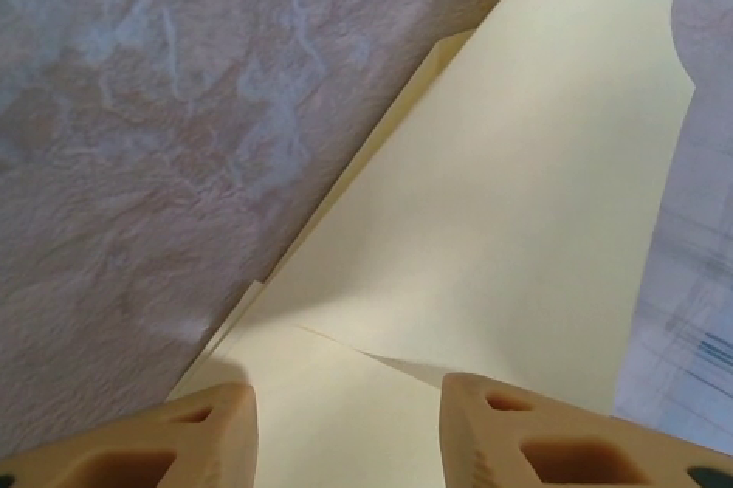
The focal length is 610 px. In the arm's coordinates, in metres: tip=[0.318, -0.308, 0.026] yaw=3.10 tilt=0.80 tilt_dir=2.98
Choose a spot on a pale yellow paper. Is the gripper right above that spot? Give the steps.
Pale yellow paper: at (482, 248)
Spot straight below the gripper: (302, 370)
Gap right in the picture ≈ 0.051 m
Gap up in the picture ≈ -0.002 m
Picture right, in the arm's axes = (cos(yaw), sin(yaw)) = (cos(3.10), sin(3.10)) = (-0.999, 0.042)
Picture up, in the arm's axes = (-sin(yaw), cos(yaw)) = (-0.042, -0.999)
Move = gap right × picture right + gap up × picture up = 0.051 × (-0.999, 0.042) + (-0.002) × (-0.042, -0.999) = (-0.051, 0.004) m
Goal = tip + move = (0.318, -0.308) + (-0.051, 0.004) = (0.267, -0.304) m
Distance to move = √((-0.051)² + 0.004²) = 0.051 m
Lined up (within 0.02 m)? 0.051 ≥ 0.02, so no
